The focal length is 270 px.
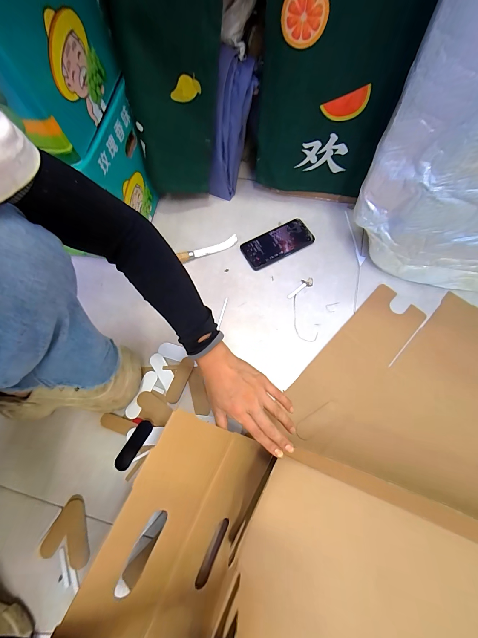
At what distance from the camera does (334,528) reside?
0.45 meters

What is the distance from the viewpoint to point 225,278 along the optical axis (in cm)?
60.8

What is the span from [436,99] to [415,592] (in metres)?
0.72

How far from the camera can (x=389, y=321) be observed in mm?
554

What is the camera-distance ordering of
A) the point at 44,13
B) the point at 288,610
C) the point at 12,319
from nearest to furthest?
the point at 12,319, the point at 44,13, the point at 288,610

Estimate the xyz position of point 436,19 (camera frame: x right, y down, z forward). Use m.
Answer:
(0.229, -0.347, 0.305)

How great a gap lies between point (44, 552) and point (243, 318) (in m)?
0.51

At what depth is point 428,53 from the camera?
32.2cm

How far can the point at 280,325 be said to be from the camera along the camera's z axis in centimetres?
56.0

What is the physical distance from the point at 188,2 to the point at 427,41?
0.35 m

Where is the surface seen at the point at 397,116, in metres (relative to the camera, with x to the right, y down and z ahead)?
(0.234, -0.297, 0.389)

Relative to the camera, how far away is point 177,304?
0.35m

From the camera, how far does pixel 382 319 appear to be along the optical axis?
1.826 ft

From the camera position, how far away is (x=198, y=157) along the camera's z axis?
588 millimetres

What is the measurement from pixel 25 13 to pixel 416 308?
2.445 ft

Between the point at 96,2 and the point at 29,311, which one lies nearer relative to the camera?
the point at 29,311

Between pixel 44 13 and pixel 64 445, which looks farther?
pixel 64 445

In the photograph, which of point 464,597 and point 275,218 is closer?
point 464,597

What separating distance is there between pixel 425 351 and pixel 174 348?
0.50 meters

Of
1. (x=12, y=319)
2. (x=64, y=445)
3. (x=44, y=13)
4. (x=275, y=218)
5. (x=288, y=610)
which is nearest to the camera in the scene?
(x=12, y=319)

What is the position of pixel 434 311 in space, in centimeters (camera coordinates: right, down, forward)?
(40.6, -1.6, 55.4)

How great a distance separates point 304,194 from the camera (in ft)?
2.20

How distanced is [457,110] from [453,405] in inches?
17.77
